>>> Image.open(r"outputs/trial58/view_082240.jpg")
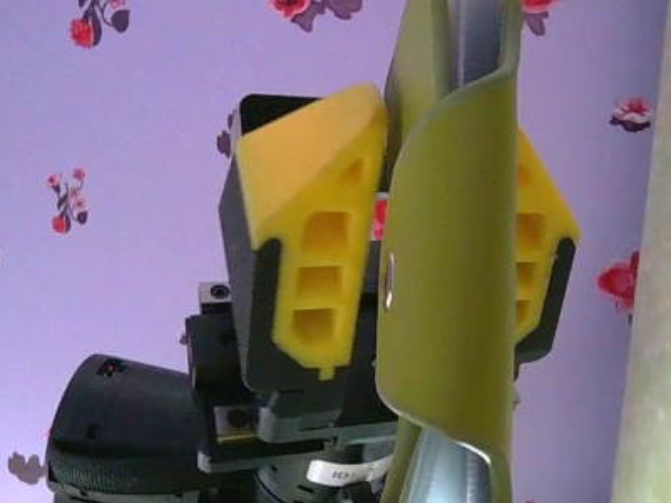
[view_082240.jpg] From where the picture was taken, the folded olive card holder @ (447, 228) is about 94 millimeters away.
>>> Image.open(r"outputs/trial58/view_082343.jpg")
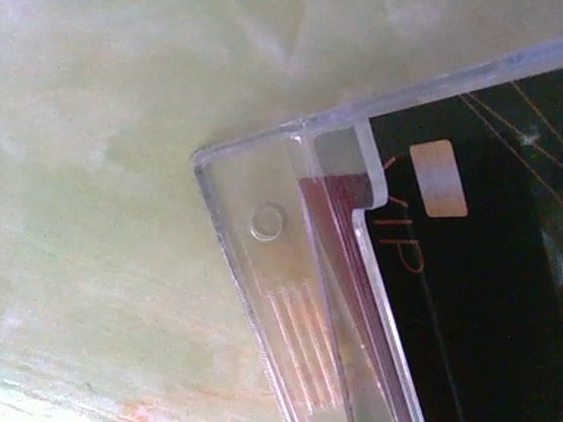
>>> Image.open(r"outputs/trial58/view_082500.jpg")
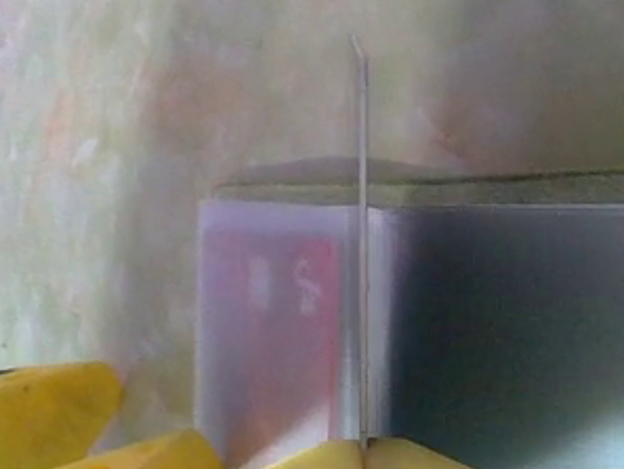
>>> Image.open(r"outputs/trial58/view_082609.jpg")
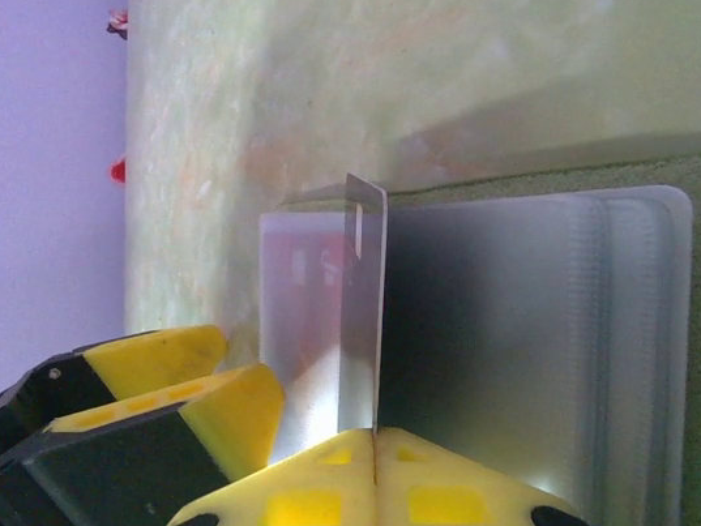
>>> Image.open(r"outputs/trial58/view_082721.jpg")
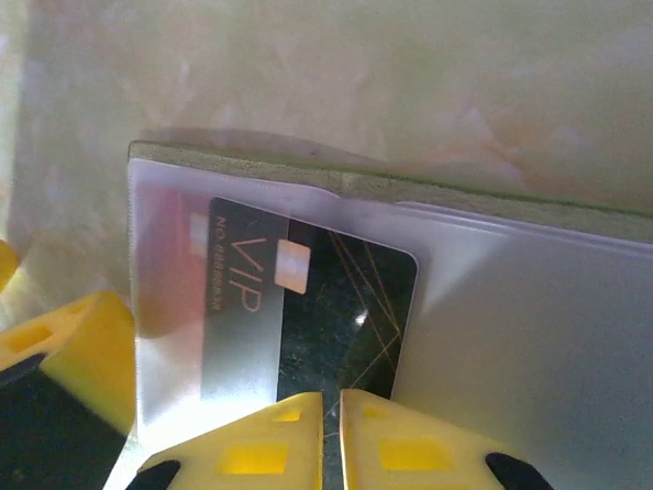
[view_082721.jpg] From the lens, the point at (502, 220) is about 77 millimeters away.
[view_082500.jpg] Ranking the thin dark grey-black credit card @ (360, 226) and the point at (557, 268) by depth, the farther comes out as the thin dark grey-black credit card @ (360, 226).
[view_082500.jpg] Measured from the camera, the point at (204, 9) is 225 millimeters away.
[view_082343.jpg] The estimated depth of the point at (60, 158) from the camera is 127 millimeters.
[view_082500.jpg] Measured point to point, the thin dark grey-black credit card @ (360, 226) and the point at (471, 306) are 30 millimeters apart.
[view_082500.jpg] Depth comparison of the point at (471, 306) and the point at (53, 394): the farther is the point at (53, 394).
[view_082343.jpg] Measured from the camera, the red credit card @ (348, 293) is 126 millimeters away.
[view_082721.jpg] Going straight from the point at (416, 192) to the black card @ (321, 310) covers 34 millimeters.
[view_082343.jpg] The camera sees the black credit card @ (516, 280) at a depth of 72 millimeters.
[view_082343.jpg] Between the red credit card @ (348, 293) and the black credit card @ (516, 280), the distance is 57 millimeters.
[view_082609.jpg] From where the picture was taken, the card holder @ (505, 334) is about 101 millimeters away.
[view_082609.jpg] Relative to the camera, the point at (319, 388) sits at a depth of 169 millimeters.
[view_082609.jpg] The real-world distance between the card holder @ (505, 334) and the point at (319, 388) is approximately 84 millimeters.
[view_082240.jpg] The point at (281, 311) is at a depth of 145 millimeters.
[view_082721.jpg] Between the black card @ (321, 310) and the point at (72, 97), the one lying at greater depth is the point at (72, 97).
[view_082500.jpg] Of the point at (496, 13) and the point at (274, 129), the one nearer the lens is the point at (496, 13).
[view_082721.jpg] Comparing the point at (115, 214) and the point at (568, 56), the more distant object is the point at (115, 214).
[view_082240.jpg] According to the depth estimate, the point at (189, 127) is 697 millimeters from the camera.
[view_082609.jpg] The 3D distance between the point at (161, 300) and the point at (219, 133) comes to 174 millimeters.
